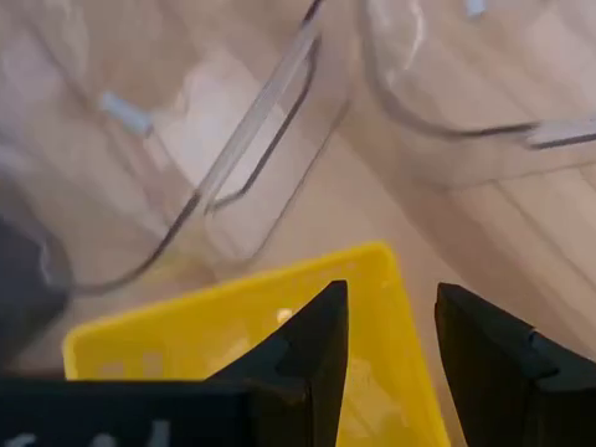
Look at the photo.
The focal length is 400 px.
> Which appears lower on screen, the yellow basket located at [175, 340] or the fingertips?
The yellow basket located at [175, 340] is lower in the picture.
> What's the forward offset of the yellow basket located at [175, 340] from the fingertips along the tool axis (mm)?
Around 88 mm forward.
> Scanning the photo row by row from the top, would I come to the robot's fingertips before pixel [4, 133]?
No.
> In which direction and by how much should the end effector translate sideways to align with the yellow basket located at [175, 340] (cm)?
Probably 11.1 cm left.
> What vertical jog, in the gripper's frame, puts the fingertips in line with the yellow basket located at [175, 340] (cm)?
It's 8.1 cm down.
